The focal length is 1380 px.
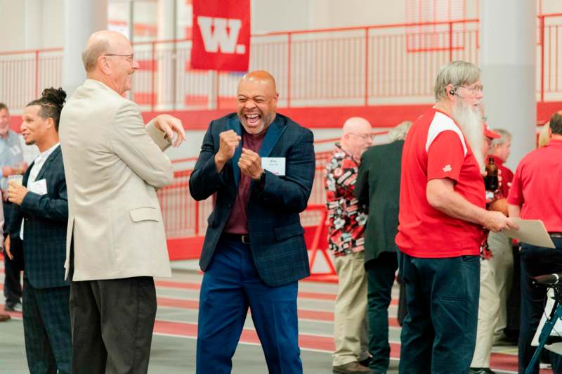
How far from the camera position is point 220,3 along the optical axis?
15.6 metres

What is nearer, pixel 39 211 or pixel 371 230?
pixel 39 211

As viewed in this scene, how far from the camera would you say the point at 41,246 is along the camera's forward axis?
8193 mm

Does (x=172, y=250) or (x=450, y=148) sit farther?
(x=172, y=250)

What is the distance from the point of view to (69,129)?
251 inches

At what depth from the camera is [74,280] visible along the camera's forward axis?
6443 mm

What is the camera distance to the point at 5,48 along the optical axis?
3264cm

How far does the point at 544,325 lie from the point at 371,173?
6.82 ft

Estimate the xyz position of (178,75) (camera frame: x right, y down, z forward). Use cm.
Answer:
(-212, -230, 2856)

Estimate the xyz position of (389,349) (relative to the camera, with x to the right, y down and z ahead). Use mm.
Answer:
(813, 1218, 10364)

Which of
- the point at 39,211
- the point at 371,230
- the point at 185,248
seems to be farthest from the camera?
the point at 185,248

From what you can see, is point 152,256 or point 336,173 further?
point 336,173

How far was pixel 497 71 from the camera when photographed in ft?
50.8

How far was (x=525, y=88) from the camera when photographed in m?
15.5

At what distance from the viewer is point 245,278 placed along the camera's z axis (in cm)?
702

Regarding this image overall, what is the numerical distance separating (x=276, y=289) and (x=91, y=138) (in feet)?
4.37

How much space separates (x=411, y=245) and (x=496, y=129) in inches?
210

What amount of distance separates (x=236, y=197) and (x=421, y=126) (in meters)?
1.05

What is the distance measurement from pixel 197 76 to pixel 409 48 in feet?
17.4

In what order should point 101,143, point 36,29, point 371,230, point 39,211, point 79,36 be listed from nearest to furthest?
point 101,143 → point 39,211 → point 371,230 → point 79,36 → point 36,29

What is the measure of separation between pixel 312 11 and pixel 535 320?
17.7 meters

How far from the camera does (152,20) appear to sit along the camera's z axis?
31518 mm

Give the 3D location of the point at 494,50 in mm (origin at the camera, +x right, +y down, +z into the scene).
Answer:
(2383, -1514, 15414)
